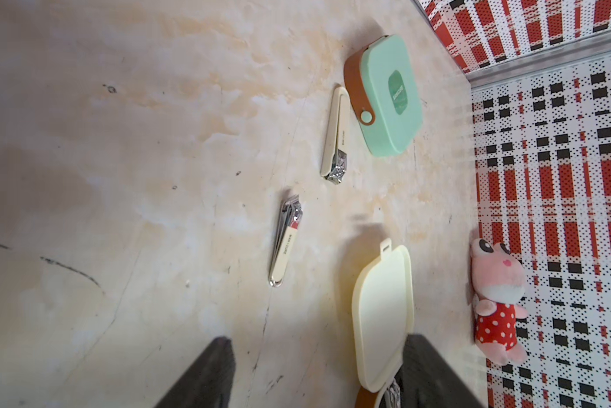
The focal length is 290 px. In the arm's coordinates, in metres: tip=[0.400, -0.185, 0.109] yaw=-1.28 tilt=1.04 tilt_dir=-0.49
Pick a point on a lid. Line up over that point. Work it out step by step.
Lid: at (384, 299)
Where the gripper would land: (181, 311)
Error right in the image: about 0.212 m
Error up in the image: about -0.020 m, after correcting for the viewing angle (in raw pixels, the point is above the landing spot)
Image right, in the arm's axes = (cos(yaw), sin(yaw)) = (cos(-1.28), sin(-1.28)) = (0.287, -0.958)
Image up, in the arm's axes = (-sin(yaw), cos(yaw)) = (0.958, 0.287)
Move = error right * image right + error up * image up = 0.212 * (0.287, -0.958) + (-0.020) * (0.958, 0.287) = (0.042, -0.209) m
Goal = tip + move = (0.400, -0.185) + (0.042, -0.209) = (0.442, -0.394) m
Distance to move = sqrt(0.042^2 + (-0.209)^2) = 0.213 m
Already lined up (within 0.02 m)? 0.213 >= 0.02, so no
